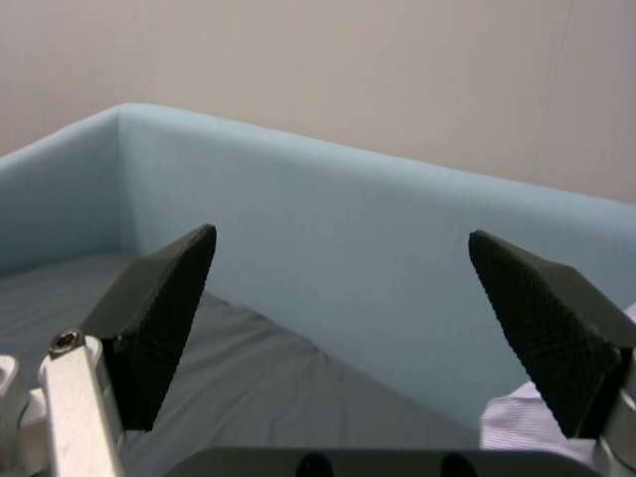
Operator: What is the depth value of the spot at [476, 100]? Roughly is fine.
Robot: 27 in
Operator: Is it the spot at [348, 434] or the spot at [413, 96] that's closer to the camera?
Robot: The spot at [348, 434]
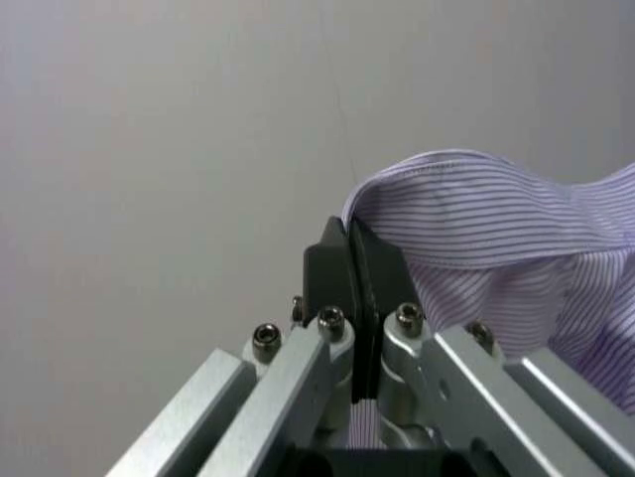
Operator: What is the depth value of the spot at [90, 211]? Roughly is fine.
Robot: 20 in
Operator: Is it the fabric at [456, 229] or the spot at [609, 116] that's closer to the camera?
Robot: The fabric at [456, 229]
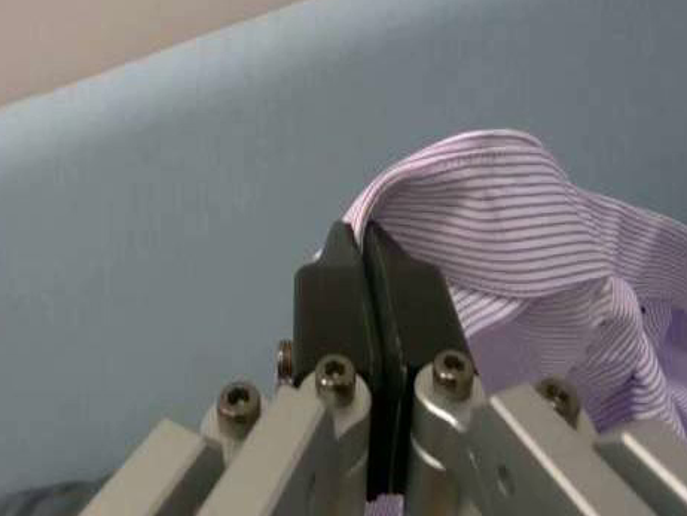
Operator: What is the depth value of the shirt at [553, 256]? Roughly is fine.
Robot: 6 in
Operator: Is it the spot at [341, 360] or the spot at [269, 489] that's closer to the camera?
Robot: The spot at [269, 489]
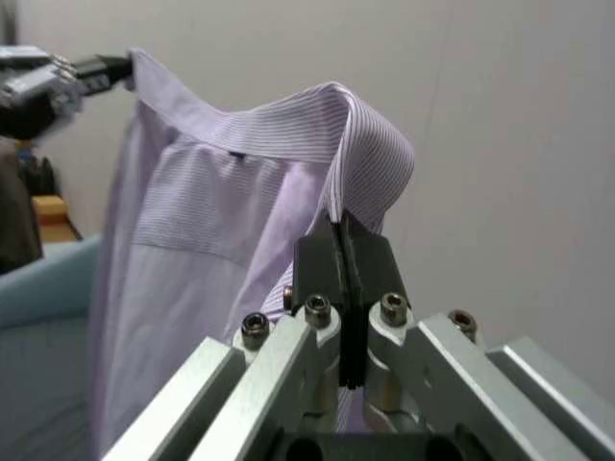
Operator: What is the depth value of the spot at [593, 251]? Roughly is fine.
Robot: 15 in
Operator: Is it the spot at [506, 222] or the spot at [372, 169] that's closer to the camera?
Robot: The spot at [372, 169]
